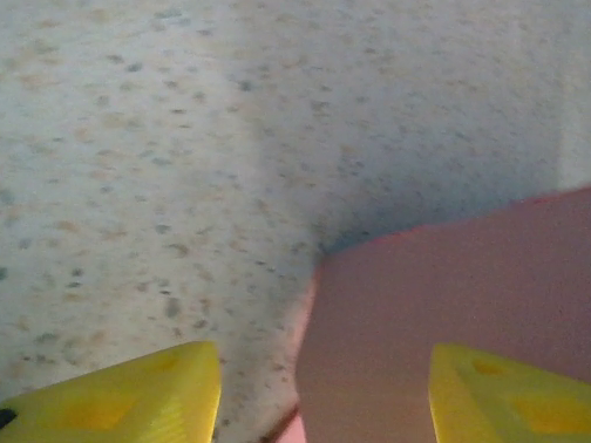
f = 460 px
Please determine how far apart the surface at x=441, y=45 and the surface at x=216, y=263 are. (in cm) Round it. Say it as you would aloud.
fourteen centimetres
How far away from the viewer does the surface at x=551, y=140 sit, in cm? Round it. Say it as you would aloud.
twenty-nine centimetres
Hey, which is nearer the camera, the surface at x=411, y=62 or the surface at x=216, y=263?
the surface at x=216, y=263
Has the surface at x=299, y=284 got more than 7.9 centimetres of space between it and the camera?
yes
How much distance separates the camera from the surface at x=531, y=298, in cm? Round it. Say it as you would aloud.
ten centimetres
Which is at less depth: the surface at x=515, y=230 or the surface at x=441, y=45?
the surface at x=515, y=230
